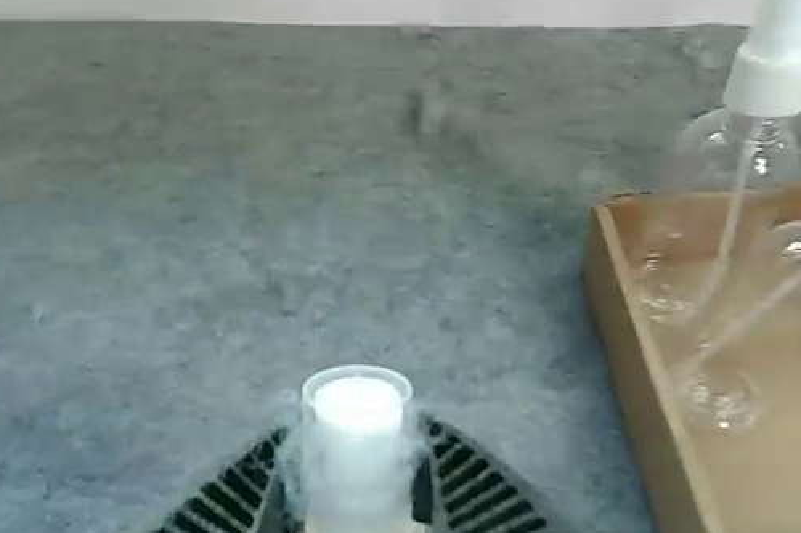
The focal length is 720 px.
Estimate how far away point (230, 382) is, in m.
0.309
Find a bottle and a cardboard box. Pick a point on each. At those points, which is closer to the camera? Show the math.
Bottle: pixel (740, 150), depth ≈ 23.9 cm
Cardboard box: pixel (753, 503), depth ≈ 26.8 cm
Compare the depths: 23.9 < 26.8
Closer to the camera: bottle
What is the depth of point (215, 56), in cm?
41.7
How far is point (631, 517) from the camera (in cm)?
27.0
